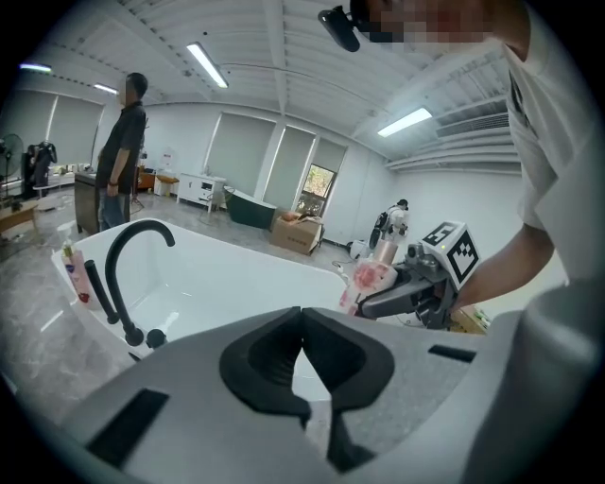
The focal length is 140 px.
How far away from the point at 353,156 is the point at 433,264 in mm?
3910

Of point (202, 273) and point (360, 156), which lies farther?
point (360, 156)

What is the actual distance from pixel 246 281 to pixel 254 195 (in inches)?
116.94

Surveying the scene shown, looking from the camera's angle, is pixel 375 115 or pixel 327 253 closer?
pixel 375 115

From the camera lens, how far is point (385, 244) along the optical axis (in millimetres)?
180

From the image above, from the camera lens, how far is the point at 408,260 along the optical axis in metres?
0.205

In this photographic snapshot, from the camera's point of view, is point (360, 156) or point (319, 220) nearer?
point (319, 220)

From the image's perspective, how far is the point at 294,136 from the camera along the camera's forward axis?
3.036 metres

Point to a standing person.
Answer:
[122,142]

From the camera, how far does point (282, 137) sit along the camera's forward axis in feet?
9.906

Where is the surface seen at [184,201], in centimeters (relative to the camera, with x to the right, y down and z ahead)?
(-306.0, -100.3, 304.3)

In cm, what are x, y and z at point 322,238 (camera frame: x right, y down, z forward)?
(55.8, -3.9, 380.4)

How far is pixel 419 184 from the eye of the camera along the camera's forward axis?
2534 mm

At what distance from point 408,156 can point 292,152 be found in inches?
106.83

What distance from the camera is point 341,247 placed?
384.6cm

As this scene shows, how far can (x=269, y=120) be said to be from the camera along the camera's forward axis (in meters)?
2.825

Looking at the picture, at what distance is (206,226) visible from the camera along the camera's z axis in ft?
7.512

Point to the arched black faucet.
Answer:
[112,265]

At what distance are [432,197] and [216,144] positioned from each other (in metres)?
5.022
